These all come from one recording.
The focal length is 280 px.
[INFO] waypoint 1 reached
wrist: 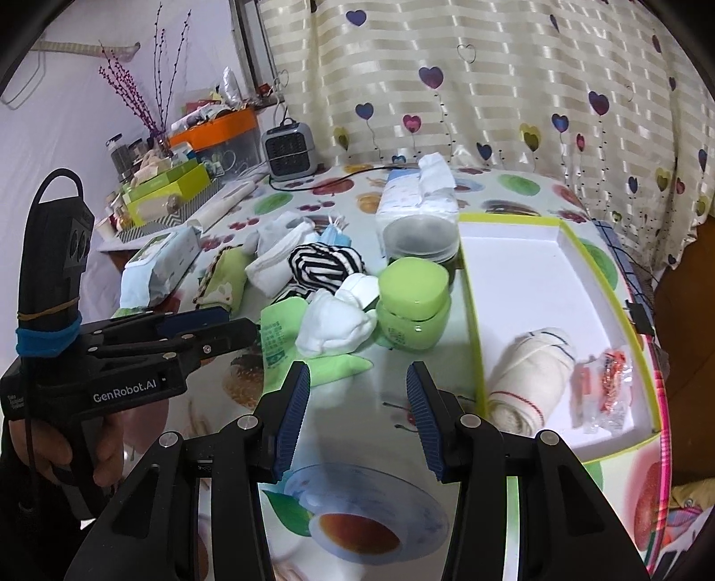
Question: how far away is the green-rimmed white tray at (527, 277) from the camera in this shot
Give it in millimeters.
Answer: 251mm

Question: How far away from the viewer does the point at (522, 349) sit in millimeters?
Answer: 152mm

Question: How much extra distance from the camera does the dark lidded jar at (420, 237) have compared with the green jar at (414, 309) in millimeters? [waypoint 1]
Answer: 49mm

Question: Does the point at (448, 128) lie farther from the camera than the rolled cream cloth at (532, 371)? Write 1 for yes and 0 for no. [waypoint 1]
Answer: 1

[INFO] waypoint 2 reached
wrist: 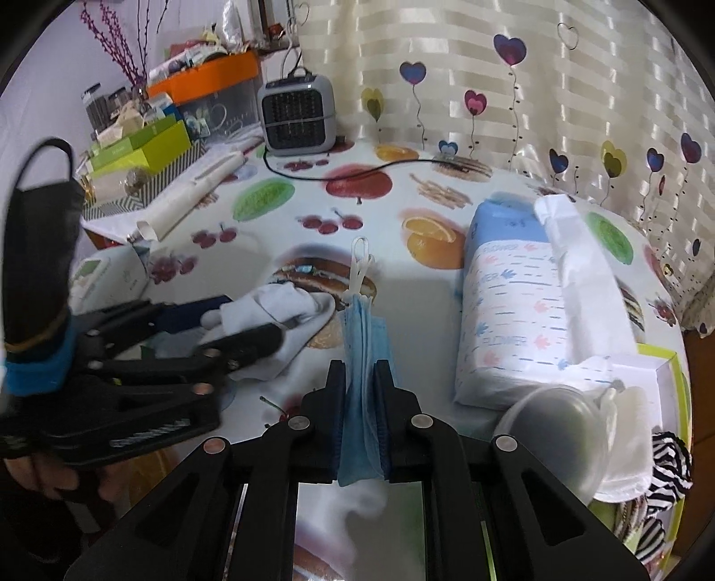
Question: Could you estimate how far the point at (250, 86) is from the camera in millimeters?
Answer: 493mm

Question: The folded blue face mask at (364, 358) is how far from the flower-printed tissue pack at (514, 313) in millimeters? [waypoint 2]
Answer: 77mm

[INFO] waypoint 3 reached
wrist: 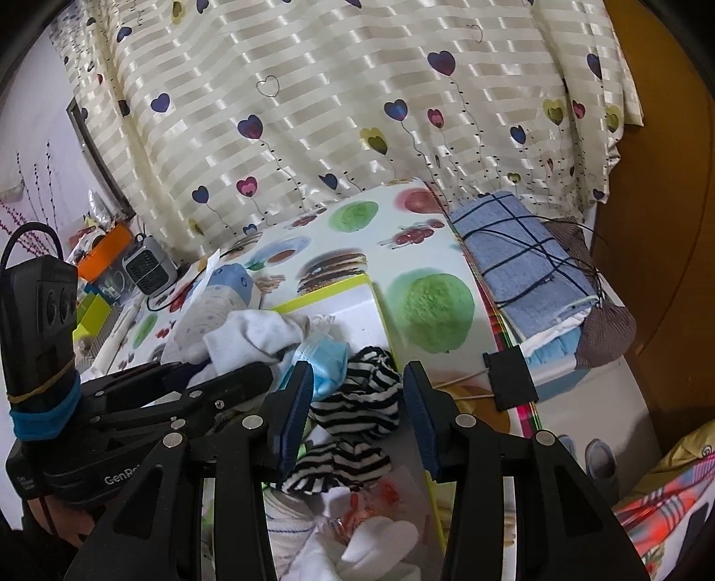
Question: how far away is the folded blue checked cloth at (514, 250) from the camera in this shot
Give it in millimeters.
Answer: 485mm

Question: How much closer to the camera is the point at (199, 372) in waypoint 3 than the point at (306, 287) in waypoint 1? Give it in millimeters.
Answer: 102mm

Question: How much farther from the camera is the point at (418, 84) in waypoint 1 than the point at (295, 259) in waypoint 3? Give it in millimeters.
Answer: 122mm

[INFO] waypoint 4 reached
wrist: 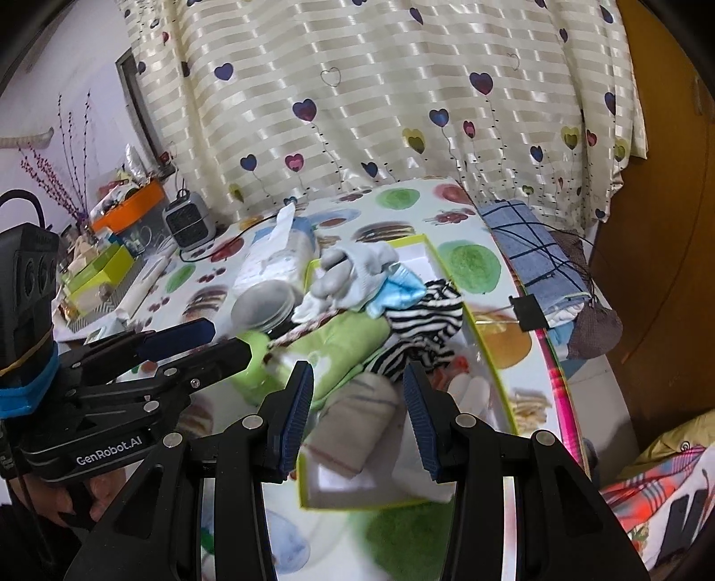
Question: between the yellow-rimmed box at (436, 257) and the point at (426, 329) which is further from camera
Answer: The yellow-rimmed box at (436, 257)

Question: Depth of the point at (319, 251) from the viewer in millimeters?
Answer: 414mm

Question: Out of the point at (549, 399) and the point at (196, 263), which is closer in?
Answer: The point at (549, 399)

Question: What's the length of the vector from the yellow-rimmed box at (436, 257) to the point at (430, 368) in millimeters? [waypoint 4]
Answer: 144mm

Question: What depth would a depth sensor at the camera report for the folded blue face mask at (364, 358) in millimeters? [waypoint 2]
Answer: 117mm

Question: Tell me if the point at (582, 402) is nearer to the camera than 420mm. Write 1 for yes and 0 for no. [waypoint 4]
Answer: 0

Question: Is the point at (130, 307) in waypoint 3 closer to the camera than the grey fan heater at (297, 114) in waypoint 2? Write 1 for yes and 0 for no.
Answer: 0

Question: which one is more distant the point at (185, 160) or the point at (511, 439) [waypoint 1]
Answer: The point at (185, 160)

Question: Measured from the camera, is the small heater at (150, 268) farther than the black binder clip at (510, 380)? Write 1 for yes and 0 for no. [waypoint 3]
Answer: 1

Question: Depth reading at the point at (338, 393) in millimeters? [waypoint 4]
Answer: 182mm

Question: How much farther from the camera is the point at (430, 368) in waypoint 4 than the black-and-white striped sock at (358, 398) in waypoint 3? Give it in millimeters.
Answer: 38mm

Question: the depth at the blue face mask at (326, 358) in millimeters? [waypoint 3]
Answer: 167mm

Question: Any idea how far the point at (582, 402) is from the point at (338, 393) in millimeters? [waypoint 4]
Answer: 975mm

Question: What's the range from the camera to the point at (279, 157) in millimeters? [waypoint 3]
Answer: 568mm

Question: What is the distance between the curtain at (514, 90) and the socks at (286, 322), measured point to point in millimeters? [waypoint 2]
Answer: 547mm

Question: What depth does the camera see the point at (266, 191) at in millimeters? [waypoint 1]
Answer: 572mm

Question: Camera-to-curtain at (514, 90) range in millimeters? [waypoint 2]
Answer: 330mm

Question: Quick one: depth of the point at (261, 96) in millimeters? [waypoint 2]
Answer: 308mm

